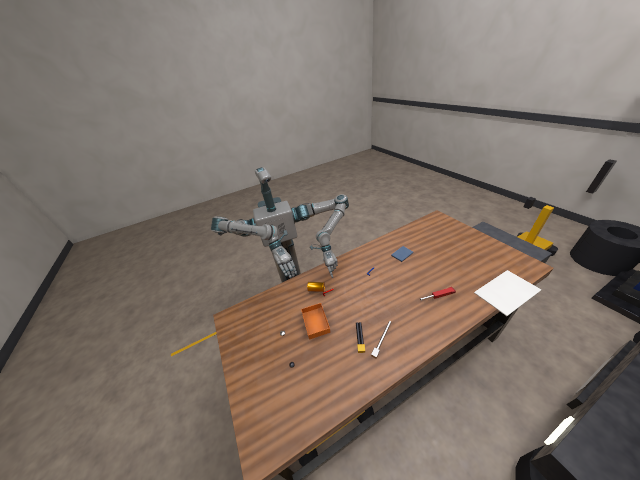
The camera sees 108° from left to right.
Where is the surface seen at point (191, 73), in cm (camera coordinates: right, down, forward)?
(-197.7, -256.2, 357.9)

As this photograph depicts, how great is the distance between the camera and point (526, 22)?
2634 mm

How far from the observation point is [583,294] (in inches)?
84.42

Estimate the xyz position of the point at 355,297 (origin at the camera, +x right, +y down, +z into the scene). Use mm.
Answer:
(213, 346, 1399)

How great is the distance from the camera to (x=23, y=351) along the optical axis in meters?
2.40

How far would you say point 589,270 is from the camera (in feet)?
7.66

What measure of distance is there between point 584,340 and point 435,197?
7.905 feet

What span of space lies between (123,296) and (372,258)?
307.1 cm

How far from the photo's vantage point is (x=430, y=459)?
142.8 cm

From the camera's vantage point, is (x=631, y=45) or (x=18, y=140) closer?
(x=631, y=45)

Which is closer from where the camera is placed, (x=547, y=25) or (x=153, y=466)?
(x=153, y=466)

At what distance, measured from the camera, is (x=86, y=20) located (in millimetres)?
2879

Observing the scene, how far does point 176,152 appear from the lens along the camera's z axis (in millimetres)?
4002

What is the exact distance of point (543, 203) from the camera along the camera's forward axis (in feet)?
10.27

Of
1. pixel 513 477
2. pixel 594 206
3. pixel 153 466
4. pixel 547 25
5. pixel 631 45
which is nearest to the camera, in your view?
pixel 513 477

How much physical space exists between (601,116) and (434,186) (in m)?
1.89

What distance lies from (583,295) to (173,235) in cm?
511.6

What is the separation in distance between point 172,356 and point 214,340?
38.1 cm

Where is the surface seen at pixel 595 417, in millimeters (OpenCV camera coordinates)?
(1253, 807, 1058)

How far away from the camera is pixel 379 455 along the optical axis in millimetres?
1470

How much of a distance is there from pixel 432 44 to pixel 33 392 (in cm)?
632.2

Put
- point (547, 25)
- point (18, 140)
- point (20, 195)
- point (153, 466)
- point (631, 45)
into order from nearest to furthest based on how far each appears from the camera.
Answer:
point (153, 466)
point (631, 45)
point (547, 25)
point (18, 140)
point (20, 195)

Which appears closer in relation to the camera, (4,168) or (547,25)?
(547,25)
